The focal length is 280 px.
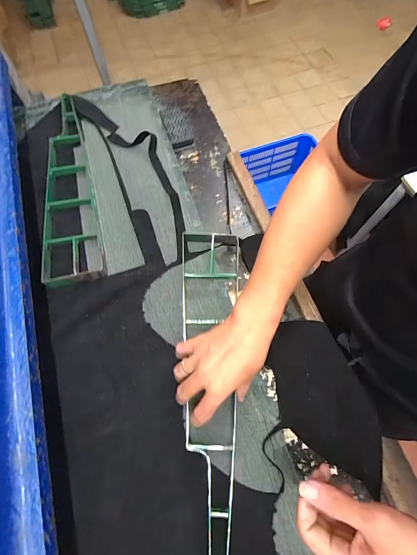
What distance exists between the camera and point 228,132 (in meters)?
2.128

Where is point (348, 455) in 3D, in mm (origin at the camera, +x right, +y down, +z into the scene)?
(210, 269, 423)

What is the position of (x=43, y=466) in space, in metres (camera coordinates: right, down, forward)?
(-0.192, 0.219, 0.325)

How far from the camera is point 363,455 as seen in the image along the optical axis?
1.374 feet

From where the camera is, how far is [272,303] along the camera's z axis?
342mm

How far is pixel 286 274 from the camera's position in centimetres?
34.3

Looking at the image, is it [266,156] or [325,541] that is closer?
[325,541]

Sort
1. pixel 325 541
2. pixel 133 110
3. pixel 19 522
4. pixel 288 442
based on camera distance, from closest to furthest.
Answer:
pixel 325 541 → pixel 19 522 → pixel 288 442 → pixel 133 110

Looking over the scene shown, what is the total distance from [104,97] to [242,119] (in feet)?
5.651

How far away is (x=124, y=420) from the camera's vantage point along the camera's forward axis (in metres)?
0.426

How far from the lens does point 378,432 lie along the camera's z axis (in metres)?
0.425

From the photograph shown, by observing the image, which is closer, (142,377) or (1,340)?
(1,340)

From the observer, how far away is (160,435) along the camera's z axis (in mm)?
423

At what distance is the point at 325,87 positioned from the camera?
2.192 metres

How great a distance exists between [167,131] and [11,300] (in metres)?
0.494

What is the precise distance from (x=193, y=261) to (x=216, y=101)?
84.31 inches

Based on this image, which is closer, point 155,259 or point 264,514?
point 264,514

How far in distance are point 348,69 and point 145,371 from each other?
276.6cm

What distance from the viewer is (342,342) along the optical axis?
1.480 ft

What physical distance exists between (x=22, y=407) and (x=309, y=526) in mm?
333

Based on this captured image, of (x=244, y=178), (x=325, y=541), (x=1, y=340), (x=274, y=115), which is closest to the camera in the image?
(x=325, y=541)

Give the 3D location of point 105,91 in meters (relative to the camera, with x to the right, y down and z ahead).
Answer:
(-0.259, -0.467, 0.705)

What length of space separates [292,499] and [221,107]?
2423 millimetres
